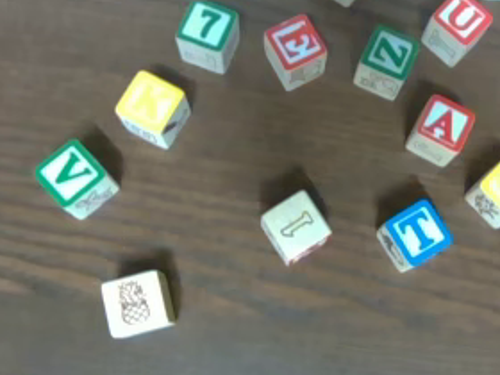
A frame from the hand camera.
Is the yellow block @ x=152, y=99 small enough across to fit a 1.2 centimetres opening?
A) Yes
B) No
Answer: B
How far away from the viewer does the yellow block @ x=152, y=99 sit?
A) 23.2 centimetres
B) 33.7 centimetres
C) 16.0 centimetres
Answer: B
